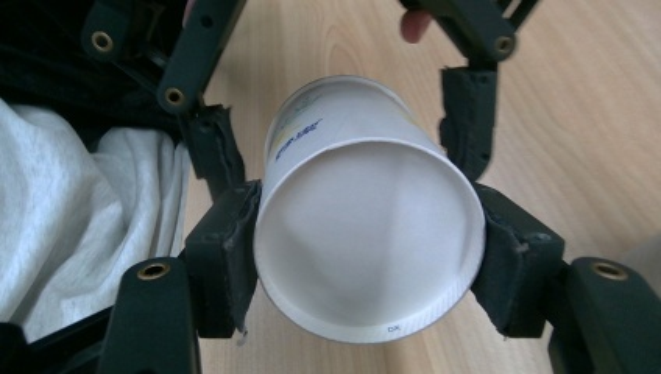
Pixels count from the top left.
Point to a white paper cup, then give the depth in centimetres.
(367, 234), 7.5 centimeters
